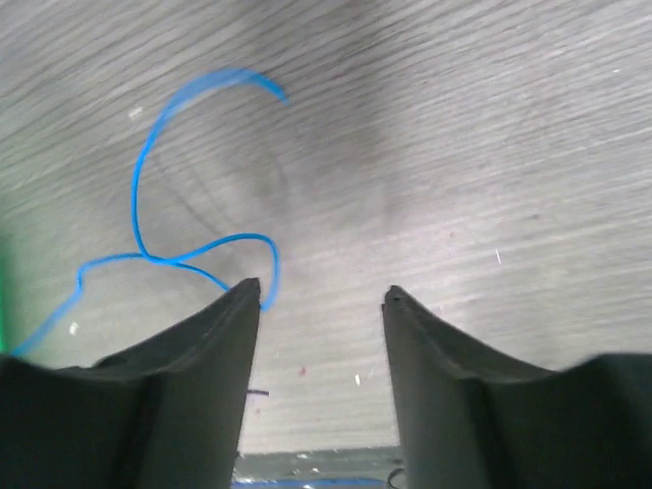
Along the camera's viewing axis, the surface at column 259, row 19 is 125 millimeters out.
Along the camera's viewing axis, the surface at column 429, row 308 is 203 millimeters out.
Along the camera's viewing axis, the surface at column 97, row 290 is 225 millimeters out.
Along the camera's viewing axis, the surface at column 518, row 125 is 138 millimeters out.
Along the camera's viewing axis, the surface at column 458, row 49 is 124 millimeters out.
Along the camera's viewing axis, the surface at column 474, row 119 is 138 millimeters out.
